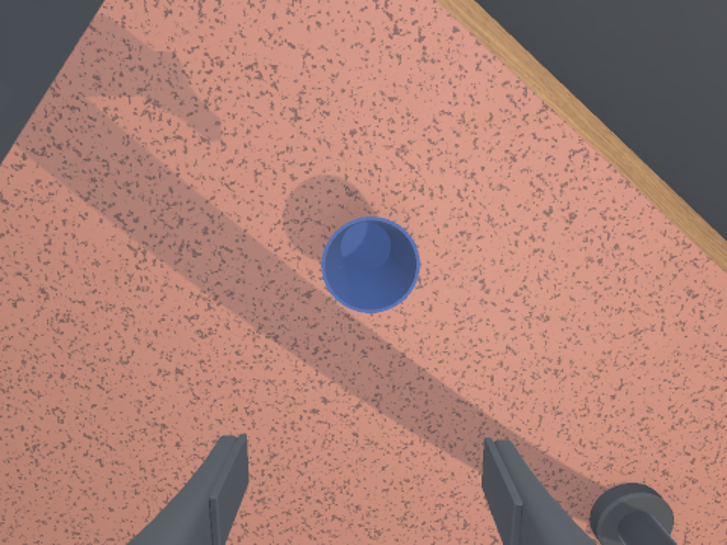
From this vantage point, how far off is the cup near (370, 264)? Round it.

The depth is 48 centimetres.

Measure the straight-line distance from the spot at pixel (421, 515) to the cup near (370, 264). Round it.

Around 31 centimetres, point to point.

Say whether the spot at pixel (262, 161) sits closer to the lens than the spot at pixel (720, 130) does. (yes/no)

Yes.

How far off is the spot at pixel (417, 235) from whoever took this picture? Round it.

Depth: 48 centimetres.

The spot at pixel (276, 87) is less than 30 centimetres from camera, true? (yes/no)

No.

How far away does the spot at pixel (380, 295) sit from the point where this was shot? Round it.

About 42 centimetres.

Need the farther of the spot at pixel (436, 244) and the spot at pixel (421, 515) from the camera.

The spot at pixel (421, 515) lies farther out.

